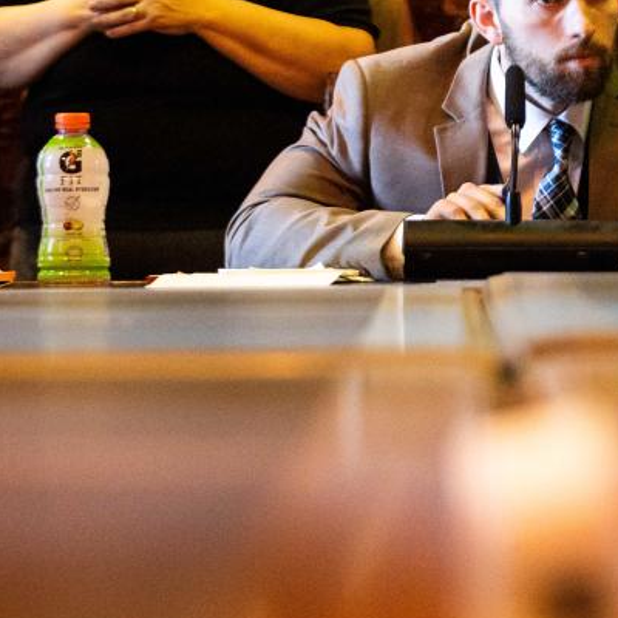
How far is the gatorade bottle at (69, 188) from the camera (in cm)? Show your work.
Edges: (73, 112), (73, 284)
Physical span ≈ 17.6 cm
Span in pixels = 284 - 112 = 172 px
Focal length ≈ 6850 px
Distance = focal length * physical span / span in pixels = 6850 * 17.6 / 172 = 700.9 cm
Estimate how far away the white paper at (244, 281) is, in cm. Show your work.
Edges: (150, 281), (368, 278)
Physical span ≈ 20.8 cm
Span in pixels = sqrt((368 - 150)^2 + (281 - 278)^2) = 218 px
Distance = focal length * physical span / span in pixels = 6850 * 20.8 / 218 = 653.6 cm
